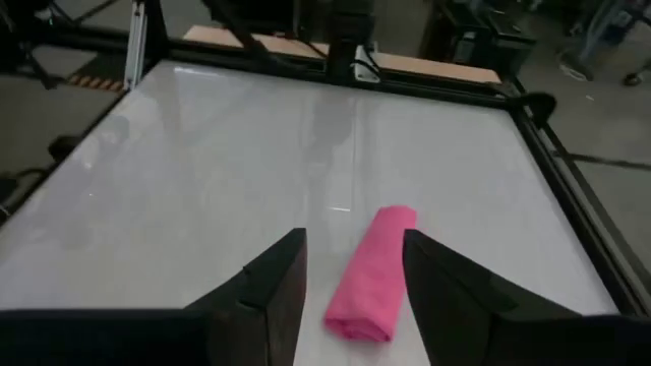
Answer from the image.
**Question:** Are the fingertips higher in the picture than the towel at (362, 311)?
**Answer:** yes

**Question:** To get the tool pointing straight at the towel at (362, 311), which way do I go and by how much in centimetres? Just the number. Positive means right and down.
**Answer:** (2.2, 16.7)

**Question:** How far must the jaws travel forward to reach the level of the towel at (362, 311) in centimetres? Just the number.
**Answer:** 15.3

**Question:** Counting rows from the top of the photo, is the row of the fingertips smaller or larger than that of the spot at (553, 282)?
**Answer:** smaller

